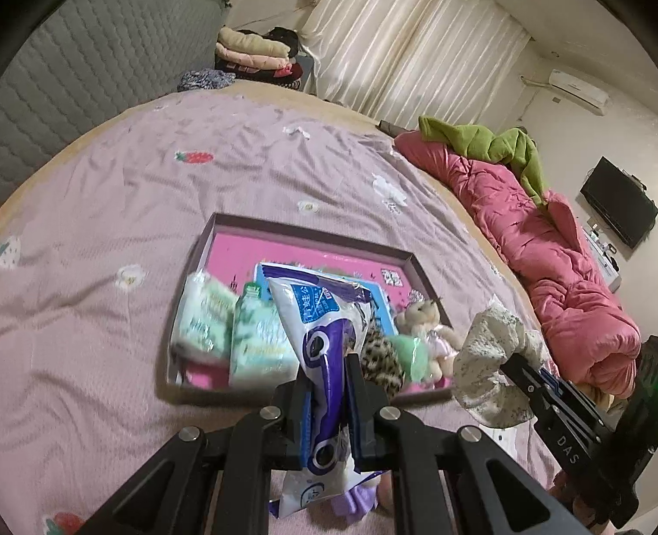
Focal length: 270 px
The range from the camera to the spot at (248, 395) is 17cm.
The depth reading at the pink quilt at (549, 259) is 60cm.
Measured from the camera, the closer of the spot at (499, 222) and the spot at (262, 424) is the spot at (262, 424).
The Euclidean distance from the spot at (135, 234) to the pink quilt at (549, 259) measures 97cm.
